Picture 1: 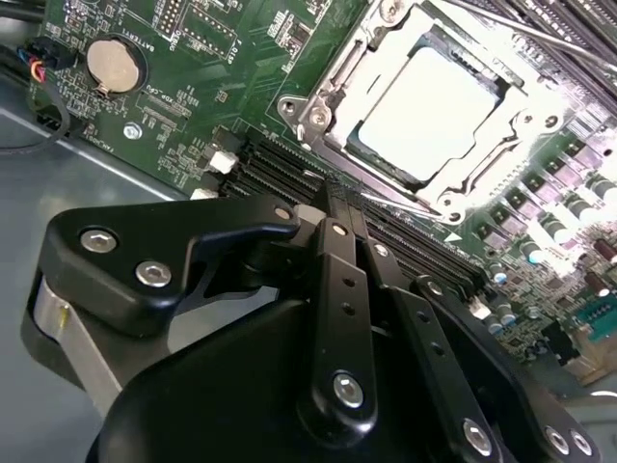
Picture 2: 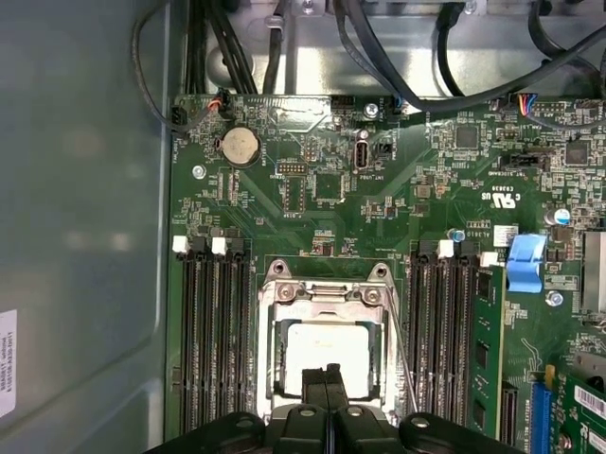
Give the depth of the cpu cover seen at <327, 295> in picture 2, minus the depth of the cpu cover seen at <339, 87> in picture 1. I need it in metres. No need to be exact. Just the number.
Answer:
0.05
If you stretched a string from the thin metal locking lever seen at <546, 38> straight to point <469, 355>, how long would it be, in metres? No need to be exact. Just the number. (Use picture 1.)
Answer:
0.12
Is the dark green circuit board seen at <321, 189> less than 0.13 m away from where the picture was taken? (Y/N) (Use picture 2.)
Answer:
N
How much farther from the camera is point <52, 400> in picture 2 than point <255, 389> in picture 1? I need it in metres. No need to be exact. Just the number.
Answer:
0.06
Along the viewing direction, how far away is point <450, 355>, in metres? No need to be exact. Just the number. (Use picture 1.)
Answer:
0.08
